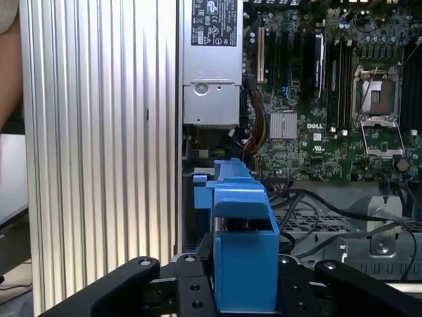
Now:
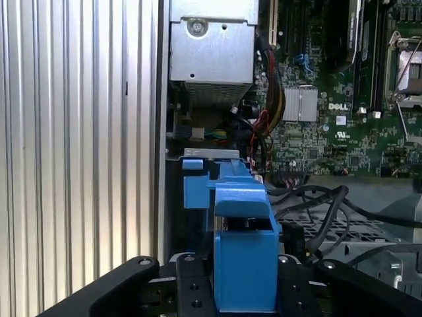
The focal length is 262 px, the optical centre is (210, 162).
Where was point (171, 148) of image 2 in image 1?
[185, 168]
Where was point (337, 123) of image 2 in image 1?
[314, 139]
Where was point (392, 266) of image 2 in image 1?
[341, 247]
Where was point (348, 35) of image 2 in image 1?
[314, 77]
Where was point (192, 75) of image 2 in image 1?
[198, 120]
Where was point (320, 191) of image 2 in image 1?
[301, 193]
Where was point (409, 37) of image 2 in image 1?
[370, 70]
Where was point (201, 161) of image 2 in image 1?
[205, 176]
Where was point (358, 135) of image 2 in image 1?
[331, 148]
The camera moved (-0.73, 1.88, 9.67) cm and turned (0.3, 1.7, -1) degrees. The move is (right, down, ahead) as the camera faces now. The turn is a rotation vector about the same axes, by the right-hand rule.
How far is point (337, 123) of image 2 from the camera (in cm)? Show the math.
Match in image 1: (314, 139)
Lens distortion: small
With the camera's turn undone = (314, 139) rotated by (-0.3, -1.7, 1) degrees = (305, 142)
Shift in x = 305 − 337 = -32 px
Pixels from centre = 305 − 210 = 95 px
Depth = (focal length × move right − pixels from centre × move ahead) ÷ shift = (262 × (-0.73) − 95 × 9.67) ÷ (-32) = (-191.26 − 918.65) ÷ (-32) = -1109.91 ÷ (-32) = 34.7 cm
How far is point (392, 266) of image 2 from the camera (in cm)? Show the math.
Match in image 1: (341, 247)
Lens distortion: small
With the camera's turn undone = (341, 247) rotated by (-0.3, -1.7, 1) degrees = (330, 249)
Shift in x = 330 − 392 = -62 px
Pixels from centre = 330 − 210 = 120 px
Depth = (focal length × move right − pixels from centre × move ahead) ÷ shift = (262 × (-0.73) − 120 × 9.67) ÷ (-62) = (-191.26 − 1160.4) ÷ (-62) = -1351.66 ÷ (-62) = 21.8 cm
